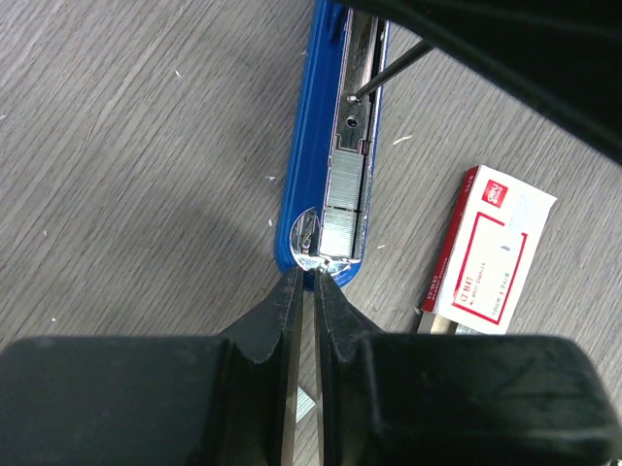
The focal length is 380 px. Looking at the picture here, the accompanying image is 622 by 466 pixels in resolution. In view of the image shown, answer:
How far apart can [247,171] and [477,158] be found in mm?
106

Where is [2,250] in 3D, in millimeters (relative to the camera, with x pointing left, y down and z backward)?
(114, 6, -139)

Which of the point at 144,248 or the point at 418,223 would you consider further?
the point at 418,223

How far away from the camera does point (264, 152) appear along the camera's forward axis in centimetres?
15.8

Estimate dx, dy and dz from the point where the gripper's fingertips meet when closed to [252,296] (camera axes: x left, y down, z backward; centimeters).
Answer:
(2.2, 0.8, -0.6)

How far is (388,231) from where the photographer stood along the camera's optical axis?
0.17 meters

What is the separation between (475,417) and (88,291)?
0.15 meters

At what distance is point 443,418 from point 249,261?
0.13 m

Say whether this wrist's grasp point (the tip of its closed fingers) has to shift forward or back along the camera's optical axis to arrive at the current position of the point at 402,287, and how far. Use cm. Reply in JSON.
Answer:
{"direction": "forward", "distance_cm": 1.8}

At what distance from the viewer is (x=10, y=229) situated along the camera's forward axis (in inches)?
5.50

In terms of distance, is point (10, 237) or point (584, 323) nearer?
point (10, 237)

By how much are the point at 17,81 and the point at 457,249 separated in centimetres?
18.4

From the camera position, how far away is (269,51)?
160mm

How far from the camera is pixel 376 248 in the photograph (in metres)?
0.17

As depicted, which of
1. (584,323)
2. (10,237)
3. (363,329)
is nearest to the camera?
(363,329)

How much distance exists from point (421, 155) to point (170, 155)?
10.8 centimetres

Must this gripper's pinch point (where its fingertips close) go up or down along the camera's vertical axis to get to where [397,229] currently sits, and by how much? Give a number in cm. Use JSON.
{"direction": "up", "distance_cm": 1.9}

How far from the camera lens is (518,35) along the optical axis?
4.0 centimetres

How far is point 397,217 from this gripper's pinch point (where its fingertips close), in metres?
0.05

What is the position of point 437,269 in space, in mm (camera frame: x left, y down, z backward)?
(-56, 15, -167)

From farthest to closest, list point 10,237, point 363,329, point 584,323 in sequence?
point 584,323 → point 10,237 → point 363,329

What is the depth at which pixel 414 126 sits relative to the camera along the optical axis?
17.1cm

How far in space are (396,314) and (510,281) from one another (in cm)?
5.1

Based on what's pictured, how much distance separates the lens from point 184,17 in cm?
15.4

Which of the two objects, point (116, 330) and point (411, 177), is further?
point (411, 177)

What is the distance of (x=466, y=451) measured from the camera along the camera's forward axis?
2.9cm

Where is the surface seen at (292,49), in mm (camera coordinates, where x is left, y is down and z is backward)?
(8, -79, -162)
